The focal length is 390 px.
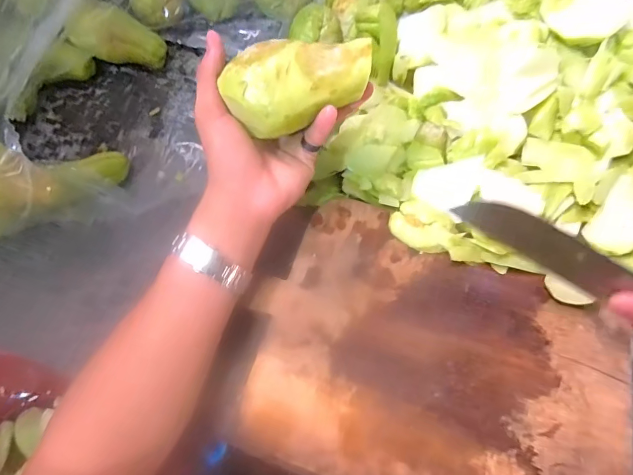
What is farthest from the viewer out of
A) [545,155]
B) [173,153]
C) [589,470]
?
[173,153]

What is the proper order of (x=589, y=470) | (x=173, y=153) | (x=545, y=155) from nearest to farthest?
(x=589, y=470), (x=545, y=155), (x=173, y=153)

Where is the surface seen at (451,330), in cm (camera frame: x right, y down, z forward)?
(11.4, 7.9, 33.2)

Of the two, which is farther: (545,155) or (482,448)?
(545,155)

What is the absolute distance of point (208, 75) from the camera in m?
0.295

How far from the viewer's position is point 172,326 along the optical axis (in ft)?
0.937

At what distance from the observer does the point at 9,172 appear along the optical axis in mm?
296

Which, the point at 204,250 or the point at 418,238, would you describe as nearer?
the point at 204,250

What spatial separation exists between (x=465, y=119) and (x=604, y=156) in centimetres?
12.8

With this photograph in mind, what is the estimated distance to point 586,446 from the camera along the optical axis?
0.297m

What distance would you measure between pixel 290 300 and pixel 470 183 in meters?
0.205

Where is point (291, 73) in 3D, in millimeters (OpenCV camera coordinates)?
(-18, -119, 281)

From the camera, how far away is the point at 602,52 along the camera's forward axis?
14.73 inches

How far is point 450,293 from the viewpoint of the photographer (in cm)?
34.6

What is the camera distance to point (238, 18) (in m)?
0.526

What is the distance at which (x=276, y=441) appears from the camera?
294mm

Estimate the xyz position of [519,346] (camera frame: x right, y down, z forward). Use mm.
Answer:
(170, 92, 329)

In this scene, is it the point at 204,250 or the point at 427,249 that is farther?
the point at 427,249

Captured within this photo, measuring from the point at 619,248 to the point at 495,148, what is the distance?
0.143m

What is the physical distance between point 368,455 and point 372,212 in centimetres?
21.1

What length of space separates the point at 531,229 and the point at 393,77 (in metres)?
0.235

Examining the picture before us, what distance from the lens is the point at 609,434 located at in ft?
0.994

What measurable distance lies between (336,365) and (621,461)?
8.71 inches
